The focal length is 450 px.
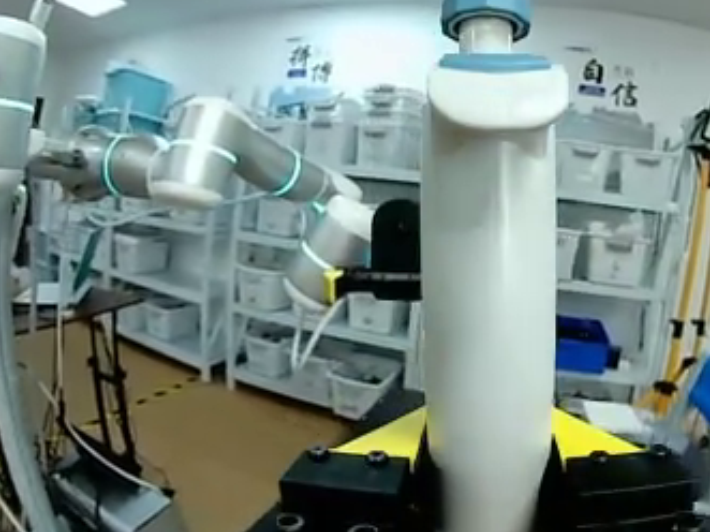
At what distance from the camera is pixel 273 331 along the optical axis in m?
2.967

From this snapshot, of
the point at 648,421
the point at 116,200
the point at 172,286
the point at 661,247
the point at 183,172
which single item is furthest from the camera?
the point at 116,200

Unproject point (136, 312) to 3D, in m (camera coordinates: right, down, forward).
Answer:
(-1.724, 0.353, 3.203)

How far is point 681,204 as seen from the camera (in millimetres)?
1640

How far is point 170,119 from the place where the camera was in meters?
3.058

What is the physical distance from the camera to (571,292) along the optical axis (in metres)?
2.374

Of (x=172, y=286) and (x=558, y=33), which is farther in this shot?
(x=172, y=286)

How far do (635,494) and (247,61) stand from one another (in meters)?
3.645

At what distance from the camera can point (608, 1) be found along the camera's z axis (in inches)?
80.40

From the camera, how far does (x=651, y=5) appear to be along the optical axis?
1914mm

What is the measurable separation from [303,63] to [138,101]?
57.08 inches

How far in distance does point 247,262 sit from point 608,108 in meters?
2.538

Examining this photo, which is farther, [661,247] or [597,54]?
[597,54]

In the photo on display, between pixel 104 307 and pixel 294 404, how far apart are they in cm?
142.3

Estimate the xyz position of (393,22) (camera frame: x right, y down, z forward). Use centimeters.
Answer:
(17.1, -161.7, 272.6)

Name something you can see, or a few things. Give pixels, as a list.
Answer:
- pipette [494,329]

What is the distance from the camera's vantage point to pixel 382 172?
2228 millimetres

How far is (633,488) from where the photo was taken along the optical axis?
0.060 meters
